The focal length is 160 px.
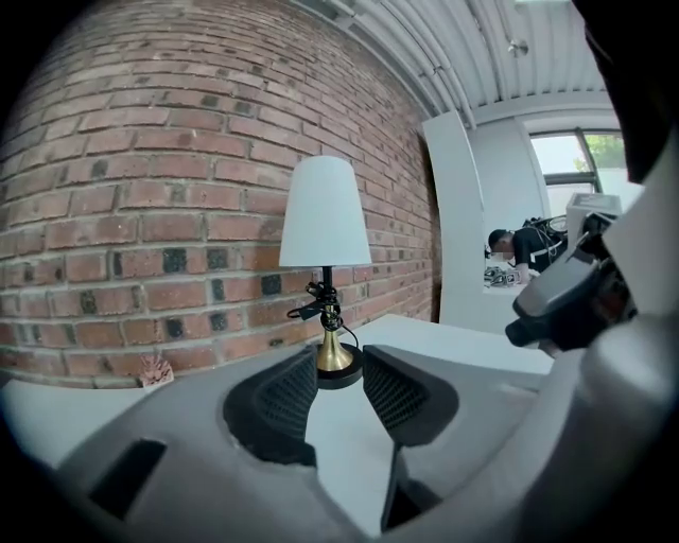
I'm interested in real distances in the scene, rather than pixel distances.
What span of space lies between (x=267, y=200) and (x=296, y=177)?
112mm

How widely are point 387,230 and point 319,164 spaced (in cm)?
43.4

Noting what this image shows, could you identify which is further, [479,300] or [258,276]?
[479,300]

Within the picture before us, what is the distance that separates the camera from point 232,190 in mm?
259

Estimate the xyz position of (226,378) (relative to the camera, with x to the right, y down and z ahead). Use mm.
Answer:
(-208, 200, 224)

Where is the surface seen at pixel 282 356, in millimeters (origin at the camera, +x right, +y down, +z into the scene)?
(-131, 202, 330)

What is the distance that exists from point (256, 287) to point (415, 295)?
2.430ft

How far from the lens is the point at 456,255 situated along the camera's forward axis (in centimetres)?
81.3

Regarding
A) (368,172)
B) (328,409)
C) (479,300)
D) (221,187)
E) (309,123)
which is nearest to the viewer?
(328,409)

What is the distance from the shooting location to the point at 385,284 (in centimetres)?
59.1

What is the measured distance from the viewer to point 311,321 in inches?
15.04

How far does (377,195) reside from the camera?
55.2cm

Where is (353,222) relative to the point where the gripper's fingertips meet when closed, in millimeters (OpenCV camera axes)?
(13, -124, 123)

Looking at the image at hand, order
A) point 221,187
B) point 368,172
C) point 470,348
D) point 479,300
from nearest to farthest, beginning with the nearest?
point 221,187, point 470,348, point 368,172, point 479,300

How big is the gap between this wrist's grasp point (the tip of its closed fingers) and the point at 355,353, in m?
0.237

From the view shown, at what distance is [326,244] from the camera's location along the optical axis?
0.211 meters

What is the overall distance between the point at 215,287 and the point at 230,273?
3.9cm

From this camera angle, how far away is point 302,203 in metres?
0.220

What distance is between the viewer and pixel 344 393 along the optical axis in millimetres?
230

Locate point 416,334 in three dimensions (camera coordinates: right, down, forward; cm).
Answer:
(22.0, 18.8, 41.7)

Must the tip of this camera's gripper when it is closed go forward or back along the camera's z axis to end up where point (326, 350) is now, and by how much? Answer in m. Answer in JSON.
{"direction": "forward", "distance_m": 0.174}

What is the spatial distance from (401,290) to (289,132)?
0.692 metres

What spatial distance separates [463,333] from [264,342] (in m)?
0.520

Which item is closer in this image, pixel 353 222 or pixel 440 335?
pixel 353 222

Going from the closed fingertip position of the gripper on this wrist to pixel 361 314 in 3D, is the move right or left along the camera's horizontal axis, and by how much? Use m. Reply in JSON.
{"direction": "right", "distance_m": 0.061}

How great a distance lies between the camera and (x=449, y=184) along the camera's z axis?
0.788 m

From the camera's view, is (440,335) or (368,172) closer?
(440,335)
